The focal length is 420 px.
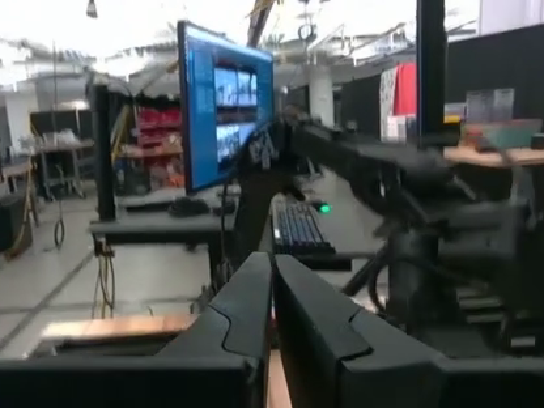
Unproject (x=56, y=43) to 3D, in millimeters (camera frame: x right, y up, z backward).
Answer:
(-2559, 1907, -4765)

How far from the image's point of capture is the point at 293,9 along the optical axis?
4.820 m

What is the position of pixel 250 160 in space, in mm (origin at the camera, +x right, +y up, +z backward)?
(-31, 60, -576)

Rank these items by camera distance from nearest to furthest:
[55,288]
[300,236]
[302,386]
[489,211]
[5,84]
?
[302,386], [489,211], [300,236], [55,288], [5,84]

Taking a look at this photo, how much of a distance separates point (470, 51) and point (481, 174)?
1401mm

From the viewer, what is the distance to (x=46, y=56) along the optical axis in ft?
15.626

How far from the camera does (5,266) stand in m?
3.599

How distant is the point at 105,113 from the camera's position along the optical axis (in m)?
1.136

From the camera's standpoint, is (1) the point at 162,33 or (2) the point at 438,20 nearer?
(2) the point at 438,20

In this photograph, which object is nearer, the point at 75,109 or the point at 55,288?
the point at 55,288

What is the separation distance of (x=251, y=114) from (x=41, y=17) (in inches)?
178.88

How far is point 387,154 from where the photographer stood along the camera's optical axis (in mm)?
399

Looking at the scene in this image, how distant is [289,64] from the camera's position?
5.091 m

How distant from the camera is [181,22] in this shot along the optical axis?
95.3 cm

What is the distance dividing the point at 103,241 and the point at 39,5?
184.07 inches

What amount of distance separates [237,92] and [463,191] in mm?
976

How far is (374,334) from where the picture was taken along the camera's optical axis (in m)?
0.067

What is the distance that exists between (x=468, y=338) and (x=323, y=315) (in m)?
0.306

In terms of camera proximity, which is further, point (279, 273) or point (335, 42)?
point (335, 42)

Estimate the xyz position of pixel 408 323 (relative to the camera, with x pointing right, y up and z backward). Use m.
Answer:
(0.114, -0.100, -0.369)

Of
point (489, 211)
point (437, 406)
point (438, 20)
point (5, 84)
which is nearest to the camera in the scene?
point (437, 406)

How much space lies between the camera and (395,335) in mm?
67

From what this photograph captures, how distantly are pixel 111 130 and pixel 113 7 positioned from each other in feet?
13.739
